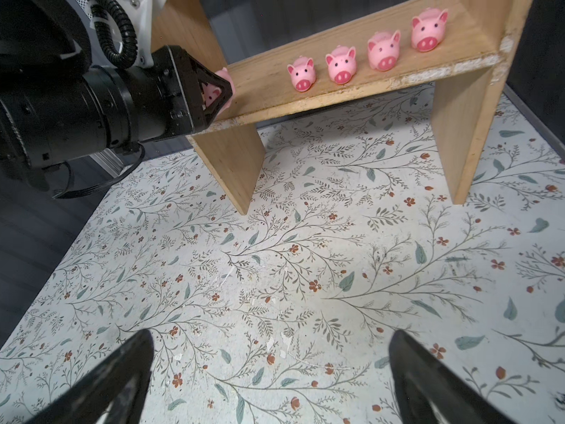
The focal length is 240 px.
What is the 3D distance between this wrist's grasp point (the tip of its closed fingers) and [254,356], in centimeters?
29.5

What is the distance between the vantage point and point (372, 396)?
0.931ft

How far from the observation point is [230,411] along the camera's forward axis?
1.044 ft

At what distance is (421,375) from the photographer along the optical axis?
82mm

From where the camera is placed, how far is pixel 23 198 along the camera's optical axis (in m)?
0.646

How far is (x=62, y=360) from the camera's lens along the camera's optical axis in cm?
45.1

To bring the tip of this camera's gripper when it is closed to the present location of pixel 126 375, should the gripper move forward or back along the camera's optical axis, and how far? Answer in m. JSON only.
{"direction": "back", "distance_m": 0.024}

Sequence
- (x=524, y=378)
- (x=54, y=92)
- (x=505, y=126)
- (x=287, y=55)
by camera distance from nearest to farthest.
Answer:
(x=54, y=92), (x=524, y=378), (x=287, y=55), (x=505, y=126)

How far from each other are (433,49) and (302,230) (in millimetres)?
298

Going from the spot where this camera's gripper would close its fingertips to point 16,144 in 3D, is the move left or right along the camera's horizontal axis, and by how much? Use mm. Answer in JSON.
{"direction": "left", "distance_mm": 158}

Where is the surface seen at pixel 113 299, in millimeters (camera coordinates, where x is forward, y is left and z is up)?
(501, 365, -177)

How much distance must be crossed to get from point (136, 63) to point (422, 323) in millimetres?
406

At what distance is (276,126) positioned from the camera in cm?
67.8

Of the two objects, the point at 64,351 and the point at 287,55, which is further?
the point at 64,351

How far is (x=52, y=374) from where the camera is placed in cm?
44.1

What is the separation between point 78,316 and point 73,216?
1.362ft

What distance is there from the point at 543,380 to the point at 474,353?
52 millimetres

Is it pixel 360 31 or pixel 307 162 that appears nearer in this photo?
pixel 360 31

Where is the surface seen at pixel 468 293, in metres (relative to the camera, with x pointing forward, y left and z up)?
(0.311, -0.232, -0.094)

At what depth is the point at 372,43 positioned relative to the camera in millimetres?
259

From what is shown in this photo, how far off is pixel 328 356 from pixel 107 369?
304 millimetres

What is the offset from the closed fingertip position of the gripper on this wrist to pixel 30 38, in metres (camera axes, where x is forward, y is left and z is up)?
(0.028, 0.135, 0.139)

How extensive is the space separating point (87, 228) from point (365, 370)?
823mm

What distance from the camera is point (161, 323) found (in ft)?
1.409

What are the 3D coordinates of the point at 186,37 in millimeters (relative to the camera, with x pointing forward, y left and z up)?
(366, 153, 261)

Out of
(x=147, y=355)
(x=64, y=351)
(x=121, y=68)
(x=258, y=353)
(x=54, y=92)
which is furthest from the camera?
(x=64, y=351)

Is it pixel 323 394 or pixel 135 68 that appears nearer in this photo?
pixel 135 68
